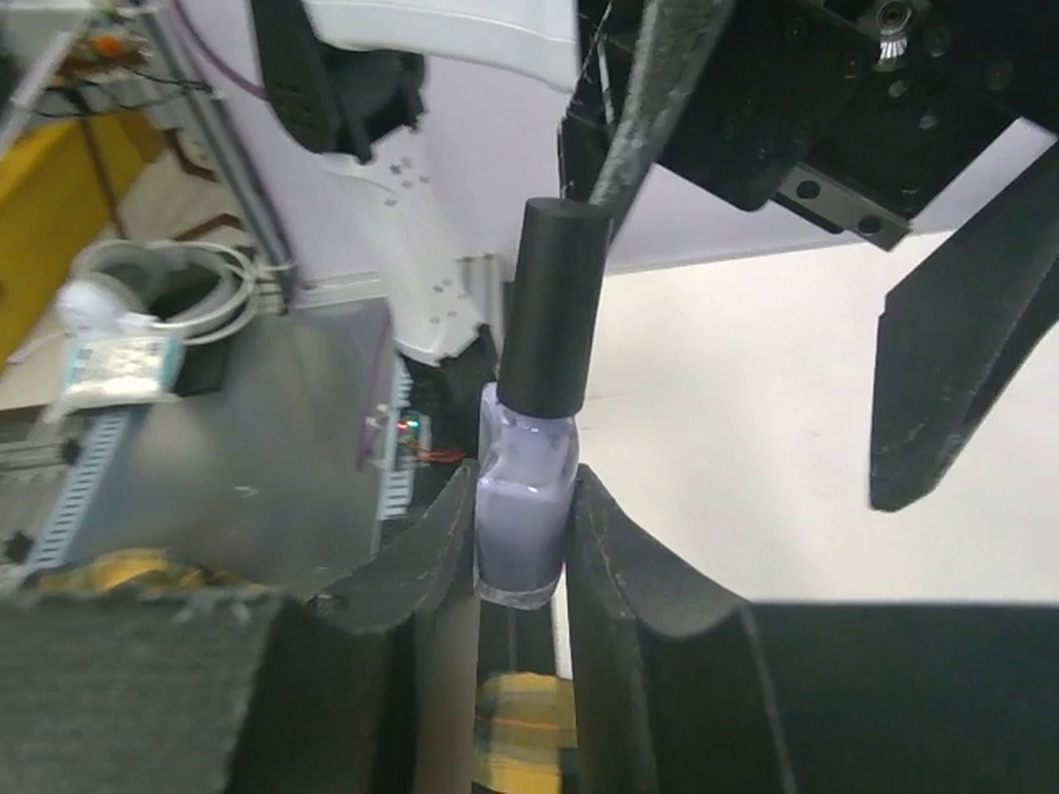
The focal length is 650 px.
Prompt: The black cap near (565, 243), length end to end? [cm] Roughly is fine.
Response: Approx. 4 cm

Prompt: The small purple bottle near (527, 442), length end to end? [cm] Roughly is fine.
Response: Approx. 7 cm

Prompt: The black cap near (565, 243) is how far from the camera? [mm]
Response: Approx. 98 mm

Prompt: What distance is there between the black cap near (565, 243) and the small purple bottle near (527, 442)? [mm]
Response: Approx. 33 mm

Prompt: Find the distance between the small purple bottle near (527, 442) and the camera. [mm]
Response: Approx. 109 mm

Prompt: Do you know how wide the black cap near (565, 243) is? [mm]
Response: Approx. 14 mm

